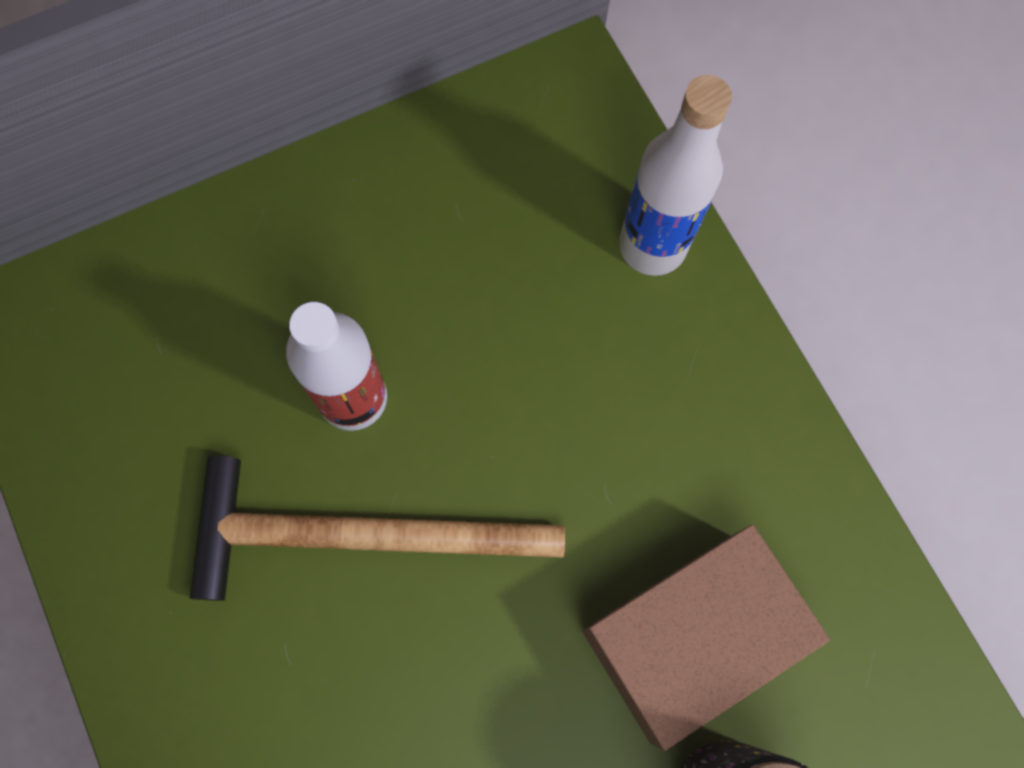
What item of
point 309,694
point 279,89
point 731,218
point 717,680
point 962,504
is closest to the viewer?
point 717,680

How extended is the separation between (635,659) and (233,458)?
347mm

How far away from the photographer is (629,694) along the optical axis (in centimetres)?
68.3

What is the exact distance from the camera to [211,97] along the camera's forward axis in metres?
0.765

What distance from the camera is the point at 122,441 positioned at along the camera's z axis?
0.793m

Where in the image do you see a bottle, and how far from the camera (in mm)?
(676, 181), 693 mm

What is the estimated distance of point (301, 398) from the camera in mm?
805

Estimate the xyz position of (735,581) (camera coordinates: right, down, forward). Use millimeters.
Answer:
(162, 143, 701)

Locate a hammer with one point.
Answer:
(339, 533)

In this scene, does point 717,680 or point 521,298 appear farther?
point 521,298

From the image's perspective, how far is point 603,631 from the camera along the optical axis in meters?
0.690

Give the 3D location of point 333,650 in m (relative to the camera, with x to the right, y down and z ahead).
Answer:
(-0.138, 0.206, 0.750)

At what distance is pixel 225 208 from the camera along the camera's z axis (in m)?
0.852

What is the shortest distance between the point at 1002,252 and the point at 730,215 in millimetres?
428

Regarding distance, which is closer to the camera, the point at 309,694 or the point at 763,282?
the point at 309,694

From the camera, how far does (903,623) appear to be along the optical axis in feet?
2.500

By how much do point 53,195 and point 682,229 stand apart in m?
0.505

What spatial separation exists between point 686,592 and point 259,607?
0.330m

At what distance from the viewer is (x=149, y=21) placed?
66.4 cm
